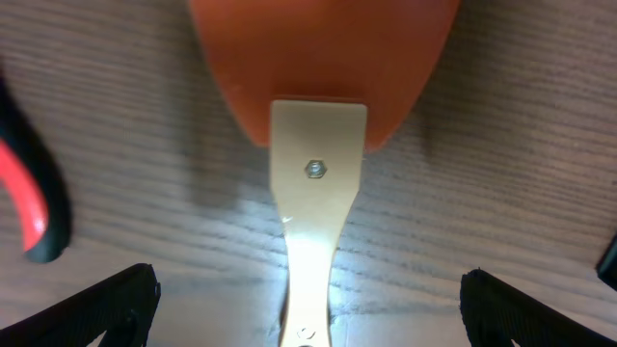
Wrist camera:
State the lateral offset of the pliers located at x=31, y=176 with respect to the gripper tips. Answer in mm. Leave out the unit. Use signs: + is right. -107
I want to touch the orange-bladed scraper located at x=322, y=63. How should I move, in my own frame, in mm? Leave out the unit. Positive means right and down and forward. 5, -59, 45
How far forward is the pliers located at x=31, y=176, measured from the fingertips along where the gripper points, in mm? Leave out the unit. 36
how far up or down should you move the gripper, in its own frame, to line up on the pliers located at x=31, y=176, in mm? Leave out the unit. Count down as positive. -19
